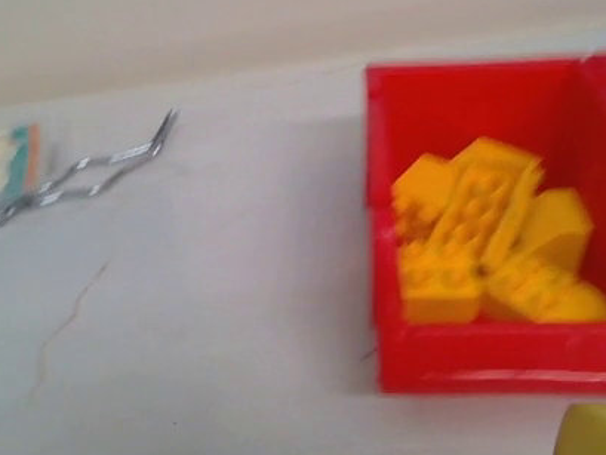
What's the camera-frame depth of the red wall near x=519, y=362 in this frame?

22.9 cm

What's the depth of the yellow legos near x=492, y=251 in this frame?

28.1 cm

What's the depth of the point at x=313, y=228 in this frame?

35.3 cm

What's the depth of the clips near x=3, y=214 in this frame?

37.4 cm

